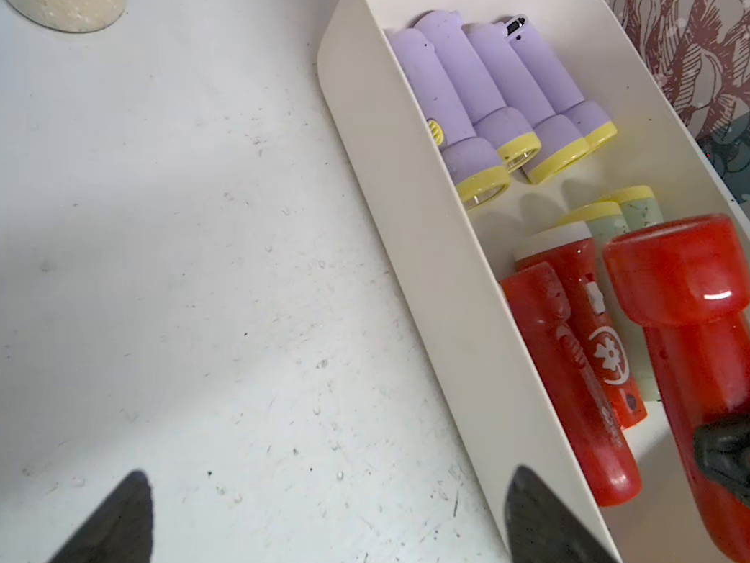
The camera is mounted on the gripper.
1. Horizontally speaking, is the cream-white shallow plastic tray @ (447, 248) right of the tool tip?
yes
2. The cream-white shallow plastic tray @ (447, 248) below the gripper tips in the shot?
no
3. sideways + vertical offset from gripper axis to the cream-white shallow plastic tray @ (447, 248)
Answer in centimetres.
right by 5.8 centimetres; down by 3.2 centimetres
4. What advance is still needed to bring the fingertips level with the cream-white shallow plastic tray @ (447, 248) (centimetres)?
about 13.9 centimetres
